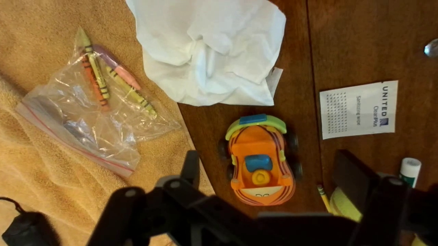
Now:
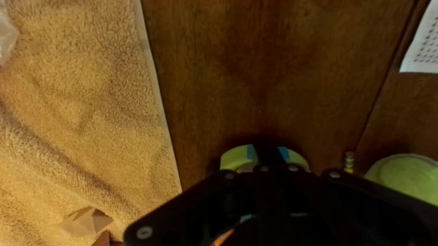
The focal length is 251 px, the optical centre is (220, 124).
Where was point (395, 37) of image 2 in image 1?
[312, 124]
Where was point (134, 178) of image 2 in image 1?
hidden
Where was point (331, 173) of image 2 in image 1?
on the gripper
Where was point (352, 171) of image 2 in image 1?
[325, 195]
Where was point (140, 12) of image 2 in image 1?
[188, 136]
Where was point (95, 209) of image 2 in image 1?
hidden
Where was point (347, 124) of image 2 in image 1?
[310, 169]
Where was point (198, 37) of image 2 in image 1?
[216, 140]
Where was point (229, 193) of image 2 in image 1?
on the gripper
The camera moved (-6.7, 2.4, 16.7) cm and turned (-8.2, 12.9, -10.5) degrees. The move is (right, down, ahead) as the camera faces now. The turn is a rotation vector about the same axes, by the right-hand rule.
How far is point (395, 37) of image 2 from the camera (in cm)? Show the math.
In image 1: (312, 124)
Lens distortion: small
With the camera's turn undone = (312, 124) rotated by (8.2, -12.9, 10.5) degrees = (254, 100)
Shift in x = 254 - 395 = -141 px
Pixels from centre = 254 - 220 = 34 px
Depth = (focal length · move right - pixels from centre · move ahead) / shift = (251 · (-6.7) - 34 · 16.7) / (-141) = (-1681.7 - 567.8) / (-141) = -2249.5 / (-141) = 16.0 cm
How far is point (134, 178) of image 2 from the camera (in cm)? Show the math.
In image 1: hidden, so can't triangulate
Depth ≈ 24.3 cm
